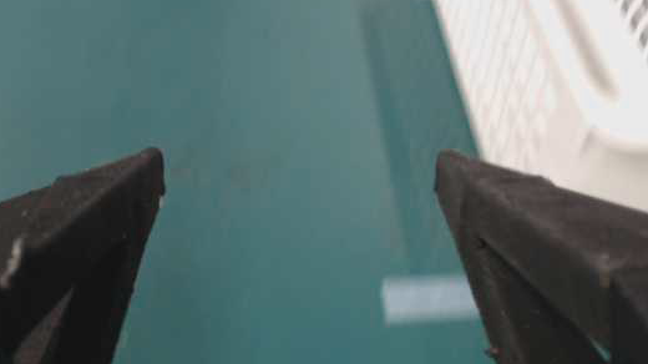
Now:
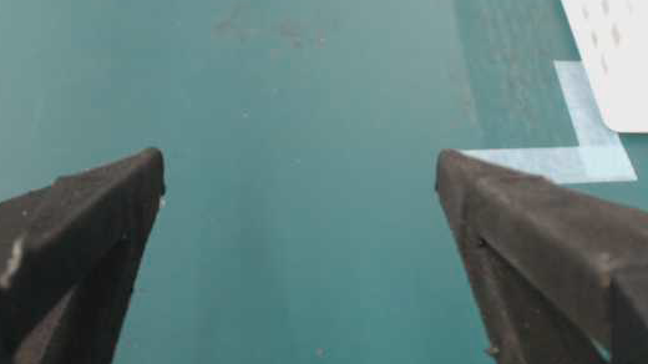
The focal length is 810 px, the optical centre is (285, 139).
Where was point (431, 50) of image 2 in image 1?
[363, 189]
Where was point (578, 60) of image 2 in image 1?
hidden
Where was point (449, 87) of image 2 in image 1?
[378, 225]
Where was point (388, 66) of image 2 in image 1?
[325, 205]
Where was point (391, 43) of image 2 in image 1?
[329, 182]
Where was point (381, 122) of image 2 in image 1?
[319, 260]
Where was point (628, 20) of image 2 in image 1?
hidden
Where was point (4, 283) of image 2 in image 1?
on the gripper
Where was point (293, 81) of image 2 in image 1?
[242, 221]
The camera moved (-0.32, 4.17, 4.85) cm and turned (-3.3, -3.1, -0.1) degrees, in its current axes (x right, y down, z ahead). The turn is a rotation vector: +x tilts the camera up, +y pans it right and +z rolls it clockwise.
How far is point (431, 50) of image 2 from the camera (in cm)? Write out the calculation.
In image 1: (363, 189)
Lens distortion: small
Without the rotation = (363, 189) rotated by (3.3, 3.1, 0.1) degrees = (407, 143)
Shift in y = 143 − 50 = 93 px
Pixels from centre = 143 − 139 = 4 px
Depth = (focal length × move down − pixels from centre × move ahead) / shift = (810 × 4.17 − 4 × 4.85) / 93 = (3377.7 − 19.4) / 93 = 3358.3 / 93 = 36.1 cm
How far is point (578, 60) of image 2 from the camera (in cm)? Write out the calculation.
In image 1: hidden, so can't triangulate
Depth ≈ 36.4 cm
